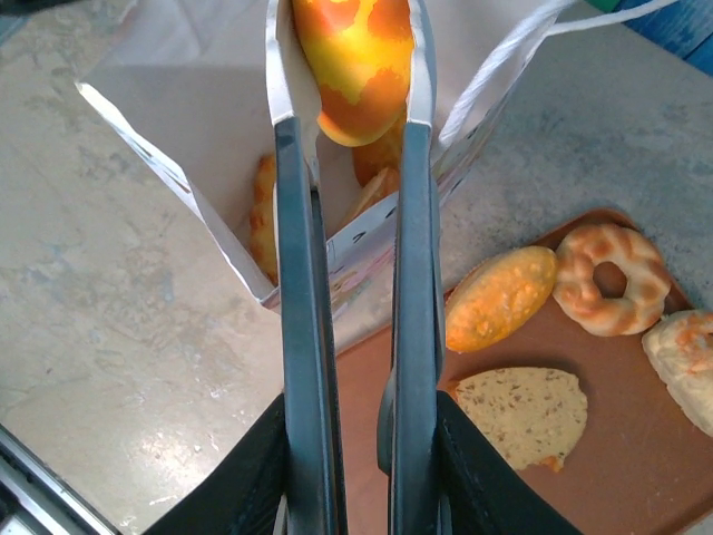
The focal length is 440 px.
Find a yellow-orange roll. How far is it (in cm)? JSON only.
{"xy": [354, 56], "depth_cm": 14.4}
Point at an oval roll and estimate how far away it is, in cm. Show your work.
Position in the image: (499, 298)
Edges: (476, 269), (520, 326)
Size in the image = √((520 − 476)² + (326 − 269)²) = 72 px
Physical size ≈ 5.9 cm
Distance = focal length × physical size / size in the image = 440 × 5.9 / 72 = 36.1 cm
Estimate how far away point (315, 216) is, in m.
0.101
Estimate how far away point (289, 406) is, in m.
0.079
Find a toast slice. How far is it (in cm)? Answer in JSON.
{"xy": [521, 412], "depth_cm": 36.5}
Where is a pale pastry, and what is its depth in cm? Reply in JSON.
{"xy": [685, 362], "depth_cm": 36.1}
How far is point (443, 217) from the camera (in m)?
0.428
